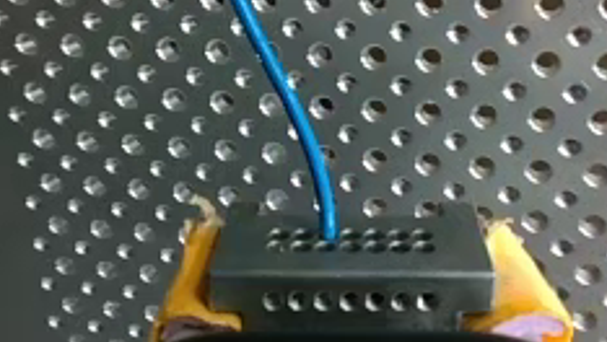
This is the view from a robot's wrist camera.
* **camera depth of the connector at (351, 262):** 11 centimeters
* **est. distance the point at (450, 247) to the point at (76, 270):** 27 centimeters
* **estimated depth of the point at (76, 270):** 36 centimeters
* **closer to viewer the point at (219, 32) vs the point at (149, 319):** the point at (219, 32)
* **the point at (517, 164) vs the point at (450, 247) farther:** the point at (517, 164)
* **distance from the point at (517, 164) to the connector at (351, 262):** 18 centimeters
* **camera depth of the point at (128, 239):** 34 centimeters
